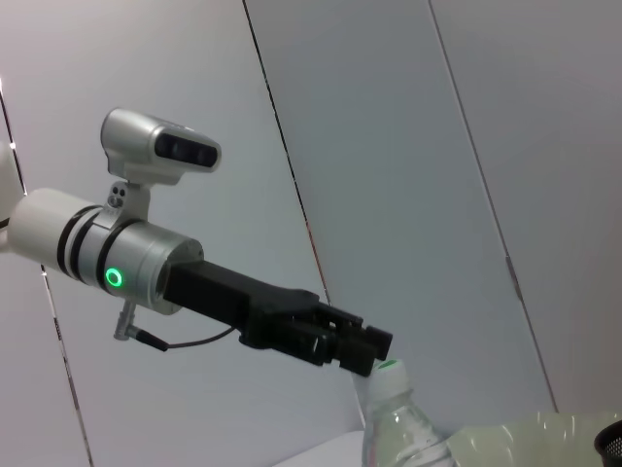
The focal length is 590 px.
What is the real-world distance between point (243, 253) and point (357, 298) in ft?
0.631

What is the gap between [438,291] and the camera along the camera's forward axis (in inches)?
29.05

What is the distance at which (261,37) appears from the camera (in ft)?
3.236

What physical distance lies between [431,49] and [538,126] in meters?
0.165

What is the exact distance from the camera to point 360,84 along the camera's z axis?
0.786 m

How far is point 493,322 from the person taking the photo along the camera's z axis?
0.671 metres

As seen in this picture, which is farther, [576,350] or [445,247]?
[445,247]

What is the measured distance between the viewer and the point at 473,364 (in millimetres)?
713

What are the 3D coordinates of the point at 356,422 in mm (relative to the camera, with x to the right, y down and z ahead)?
(63, 307, 967)

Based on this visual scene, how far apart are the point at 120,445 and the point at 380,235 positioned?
0.454 meters

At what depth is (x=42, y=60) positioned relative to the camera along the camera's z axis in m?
0.840

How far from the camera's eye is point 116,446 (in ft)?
2.631

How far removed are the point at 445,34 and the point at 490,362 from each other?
1.223 ft

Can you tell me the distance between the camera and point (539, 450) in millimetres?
555

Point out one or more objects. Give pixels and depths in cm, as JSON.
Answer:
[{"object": "bottle", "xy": [397, 428], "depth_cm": 35.1}]

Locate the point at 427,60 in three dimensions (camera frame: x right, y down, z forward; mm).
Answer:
(124, -198, 671)

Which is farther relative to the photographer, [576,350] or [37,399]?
[37,399]

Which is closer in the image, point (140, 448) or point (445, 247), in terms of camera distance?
point (445, 247)
